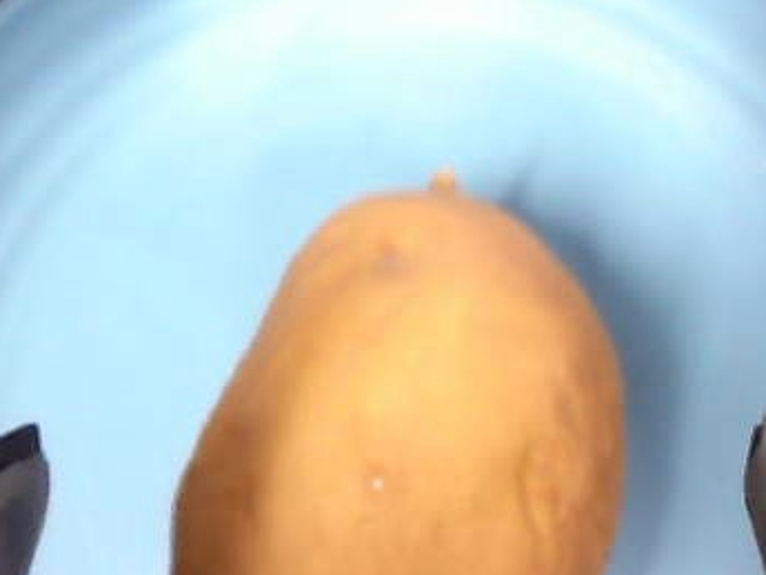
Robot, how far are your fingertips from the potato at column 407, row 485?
Approx. 1 centimeter.

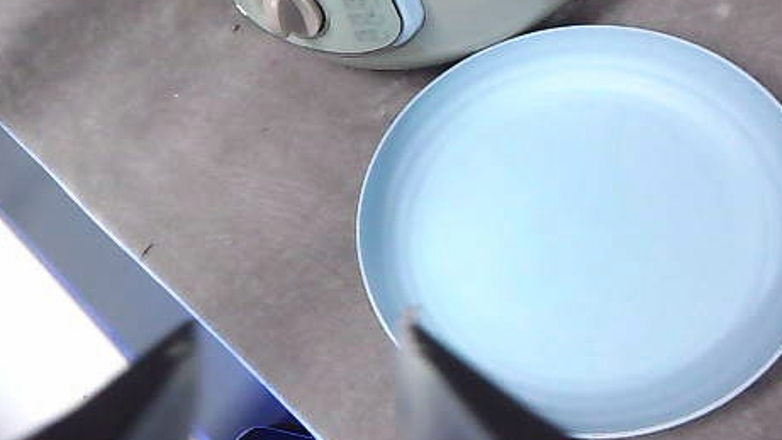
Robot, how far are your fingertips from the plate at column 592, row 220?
Approx. 27 centimeters.

